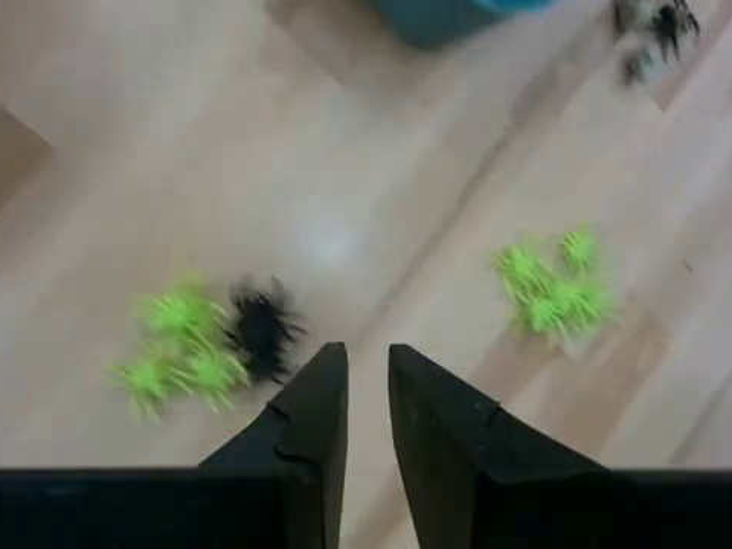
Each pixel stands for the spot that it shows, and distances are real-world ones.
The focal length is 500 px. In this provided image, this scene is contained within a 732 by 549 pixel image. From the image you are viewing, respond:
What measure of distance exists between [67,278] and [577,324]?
231mm

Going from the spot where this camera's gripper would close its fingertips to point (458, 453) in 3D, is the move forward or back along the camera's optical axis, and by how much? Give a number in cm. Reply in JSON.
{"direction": "back", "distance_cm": 4.2}

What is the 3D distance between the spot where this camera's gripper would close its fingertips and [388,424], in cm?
12.4

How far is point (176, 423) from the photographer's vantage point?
0.634 ft

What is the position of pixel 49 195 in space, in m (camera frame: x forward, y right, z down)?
(0.174, -0.118, -0.029)

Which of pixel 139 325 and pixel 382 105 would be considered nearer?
pixel 139 325

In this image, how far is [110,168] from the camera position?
0.180 m

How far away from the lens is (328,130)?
20.7 centimetres

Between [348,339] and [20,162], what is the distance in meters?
0.145

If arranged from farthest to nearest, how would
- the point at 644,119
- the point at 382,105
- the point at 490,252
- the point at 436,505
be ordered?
the point at 644,119
the point at 490,252
the point at 382,105
the point at 436,505

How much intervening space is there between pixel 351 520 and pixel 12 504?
21.2 cm

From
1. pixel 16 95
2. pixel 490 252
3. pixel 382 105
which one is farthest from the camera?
pixel 490 252

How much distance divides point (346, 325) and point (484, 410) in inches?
5.61

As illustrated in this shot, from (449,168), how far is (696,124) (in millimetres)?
145

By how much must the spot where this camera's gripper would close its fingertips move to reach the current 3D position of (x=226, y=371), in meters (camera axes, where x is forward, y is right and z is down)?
(0.088, -0.058, 0.020)

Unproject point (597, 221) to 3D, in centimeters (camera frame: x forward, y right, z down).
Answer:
(25.5, 11.4, -2.6)

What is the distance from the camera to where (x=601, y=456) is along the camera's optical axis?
0.265 meters

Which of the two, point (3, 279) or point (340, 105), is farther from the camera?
point (340, 105)

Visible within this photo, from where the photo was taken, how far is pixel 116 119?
0.591ft

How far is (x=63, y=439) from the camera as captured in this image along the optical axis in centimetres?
18.0

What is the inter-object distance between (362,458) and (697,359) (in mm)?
195

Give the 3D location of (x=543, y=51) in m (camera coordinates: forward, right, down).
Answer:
(0.239, 0.083, -0.105)

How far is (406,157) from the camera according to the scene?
8.65 inches

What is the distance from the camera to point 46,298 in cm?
17.5

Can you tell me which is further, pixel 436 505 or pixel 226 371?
pixel 226 371

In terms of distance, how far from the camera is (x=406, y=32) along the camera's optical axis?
20.7cm

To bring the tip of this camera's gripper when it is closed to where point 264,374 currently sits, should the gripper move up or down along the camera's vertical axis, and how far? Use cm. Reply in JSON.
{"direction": "down", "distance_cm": 2.2}
